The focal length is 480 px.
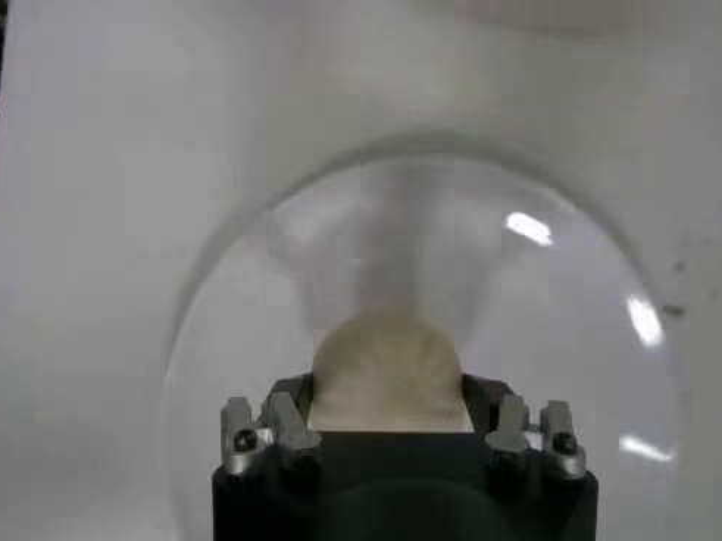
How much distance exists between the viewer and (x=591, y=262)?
31.4 centimetres

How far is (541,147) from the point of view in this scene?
1.053ft

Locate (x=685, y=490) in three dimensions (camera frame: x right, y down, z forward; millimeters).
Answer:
(229, 155, 333)

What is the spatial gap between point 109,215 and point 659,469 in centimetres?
40.1

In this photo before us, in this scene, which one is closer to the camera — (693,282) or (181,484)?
(181,484)

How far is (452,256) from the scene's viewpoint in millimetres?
310

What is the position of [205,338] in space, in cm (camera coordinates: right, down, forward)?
(-9.4, 4.1, 29.1)

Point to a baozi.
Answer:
(385, 368)

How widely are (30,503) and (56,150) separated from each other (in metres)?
0.215

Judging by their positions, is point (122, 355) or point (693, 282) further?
point (693, 282)

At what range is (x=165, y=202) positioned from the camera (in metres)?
0.299

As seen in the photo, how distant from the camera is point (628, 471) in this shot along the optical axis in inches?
12.81

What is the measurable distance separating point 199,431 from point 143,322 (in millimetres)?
75

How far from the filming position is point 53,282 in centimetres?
29.2

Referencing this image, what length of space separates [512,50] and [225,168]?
203 millimetres

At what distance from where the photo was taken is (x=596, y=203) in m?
0.325

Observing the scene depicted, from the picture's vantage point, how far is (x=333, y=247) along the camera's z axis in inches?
11.81
